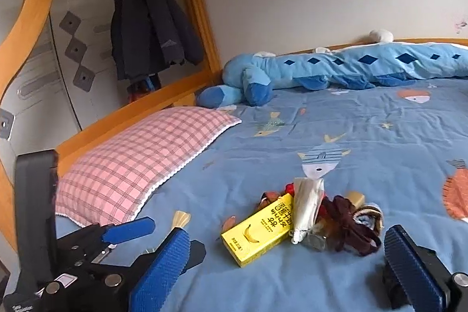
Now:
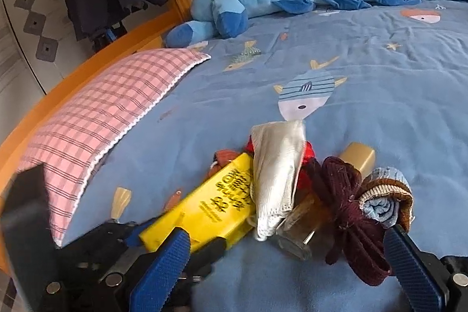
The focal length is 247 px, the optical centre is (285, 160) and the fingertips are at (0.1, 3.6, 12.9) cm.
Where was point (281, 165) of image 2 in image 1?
[309, 203]
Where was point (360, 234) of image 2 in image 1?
[354, 230]
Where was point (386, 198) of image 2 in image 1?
[367, 215]
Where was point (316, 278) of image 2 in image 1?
[329, 260]
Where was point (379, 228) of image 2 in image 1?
[364, 228]
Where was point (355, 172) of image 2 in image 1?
[351, 205]
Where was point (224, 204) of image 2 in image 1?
[275, 222]
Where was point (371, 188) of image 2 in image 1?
[359, 210]
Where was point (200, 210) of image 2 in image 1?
[261, 224]
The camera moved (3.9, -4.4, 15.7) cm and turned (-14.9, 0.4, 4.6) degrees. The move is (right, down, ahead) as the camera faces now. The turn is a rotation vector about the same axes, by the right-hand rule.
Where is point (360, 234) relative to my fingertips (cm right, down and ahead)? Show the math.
Same point in image 1: (354, 230)
Lens distortion: small
Corrected for the turn = (354, 230) rotated by (14.9, -0.4, -4.6) degrees = (352, 159)
Shift in y = 159 - 234 = -75 px
Pixels from centre = 159 - 160 = -1 px
Depth = (focal length * move down - pixels from centre * move ahead) / shift = (247 * (-4.4) - (-1) * 15.7) / (-75) = (-1086.8 - (-15.7)) / (-75) = -1071.1 / (-75) = 14.3 cm
Right of the camera ~ 4.7 cm
Down from the camera ~ 4.6 cm
Offset = (right, down, depth) - fingertips = (4.7, 4.6, 14.3) - (0.1, 3.6, 12.9) = (4.6, 1.0, 1.4) cm
Between the fingers? maybe
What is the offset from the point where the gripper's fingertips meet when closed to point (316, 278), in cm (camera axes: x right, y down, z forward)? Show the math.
Same point in image 1: (329, 260)
Lens distortion: large, but it has little effect on this depth
Corrected for the turn = (329, 260) rotated by (14.9, -0.4, -4.6) degrees = (329, 187)
Shift in y = 187 - 278 = -91 px
Pixels from centre = 187 - 160 = 27 px
Depth = (focal length * move down - pixels from centre * move ahead) / shift = (247 * (-4.4) - 27 * 15.7) / (-91) = (-1086.8 - 423.9) / (-91) = -1510.7 / (-91) = 16.6 cm
Right of the camera ~ 2.3 cm
Down from the camera ~ 8.8 cm
Offset = (right, down, depth) - fingertips = (2.3, 8.8, 16.6) - (0.1, 3.6, 12.9) = (2.2, 5.2, 3.7) cm
Between the fingers? no
